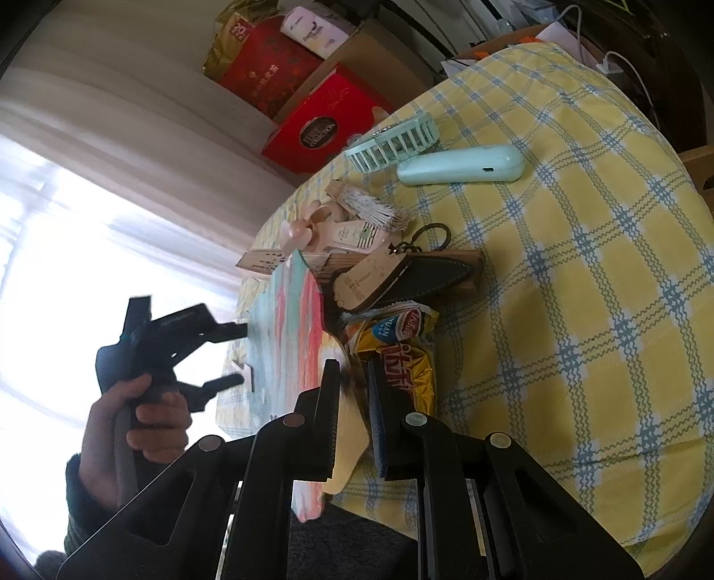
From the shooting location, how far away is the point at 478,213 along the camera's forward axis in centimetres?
15.0

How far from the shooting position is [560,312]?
0.316 feet

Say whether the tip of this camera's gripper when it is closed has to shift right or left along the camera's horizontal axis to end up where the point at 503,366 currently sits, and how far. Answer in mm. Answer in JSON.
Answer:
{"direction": "right", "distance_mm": 71}

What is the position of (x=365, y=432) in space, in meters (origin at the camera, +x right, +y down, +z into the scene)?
(0.007, 0.069, 0.123)

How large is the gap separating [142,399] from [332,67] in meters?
0.72

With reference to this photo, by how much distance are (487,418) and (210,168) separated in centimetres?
68.1

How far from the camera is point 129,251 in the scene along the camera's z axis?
46.7cm

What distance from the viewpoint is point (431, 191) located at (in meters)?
0.19

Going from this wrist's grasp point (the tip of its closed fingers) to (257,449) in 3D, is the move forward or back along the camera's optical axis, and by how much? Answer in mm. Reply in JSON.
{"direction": "back", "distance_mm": 68}

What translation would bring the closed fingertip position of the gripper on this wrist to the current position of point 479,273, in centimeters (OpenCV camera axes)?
(6.8, -4.8, 0.8)

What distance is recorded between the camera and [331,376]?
10.6cm

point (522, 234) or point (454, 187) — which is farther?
point (454, 187)

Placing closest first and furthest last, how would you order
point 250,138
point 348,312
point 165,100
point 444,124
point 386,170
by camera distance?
point 348,312
point 444,124
point 386,170
point 165,100
point 250,138

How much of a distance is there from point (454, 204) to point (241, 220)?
21.33 inches

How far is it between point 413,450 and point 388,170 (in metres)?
0.24

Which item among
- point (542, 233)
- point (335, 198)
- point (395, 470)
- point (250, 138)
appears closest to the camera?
point (395, 470)

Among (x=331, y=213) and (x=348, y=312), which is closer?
(x=348, y=312)

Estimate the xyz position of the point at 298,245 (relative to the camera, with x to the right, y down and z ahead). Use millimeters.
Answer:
(-53, -49, 267)

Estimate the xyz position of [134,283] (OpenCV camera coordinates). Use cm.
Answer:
(-51.2, -2.7, 49.2)

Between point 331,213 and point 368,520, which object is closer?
point 368,520

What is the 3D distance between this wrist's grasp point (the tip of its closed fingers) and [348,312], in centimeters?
3.9

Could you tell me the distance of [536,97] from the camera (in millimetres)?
126

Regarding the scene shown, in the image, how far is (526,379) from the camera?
3.98 inches

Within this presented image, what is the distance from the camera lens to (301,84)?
0.55 meters

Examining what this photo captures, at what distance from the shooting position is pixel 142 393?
0.577 feet

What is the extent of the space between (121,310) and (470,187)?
708 mm

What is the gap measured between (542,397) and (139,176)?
2.332 ft
